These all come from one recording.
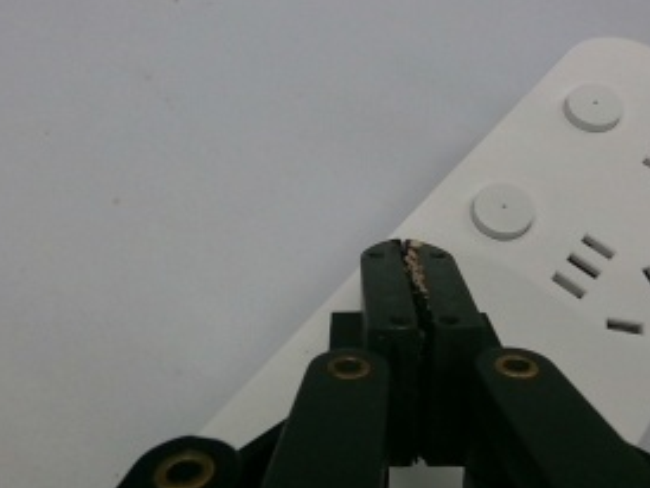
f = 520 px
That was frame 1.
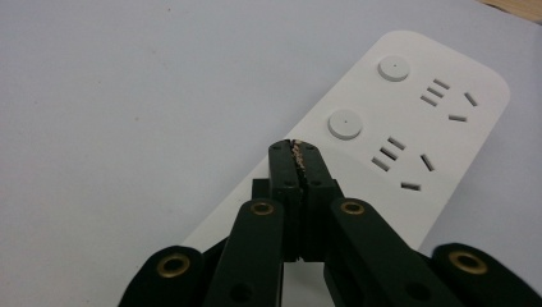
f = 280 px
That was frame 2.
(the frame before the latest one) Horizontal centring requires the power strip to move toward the left.
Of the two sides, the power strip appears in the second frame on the right.
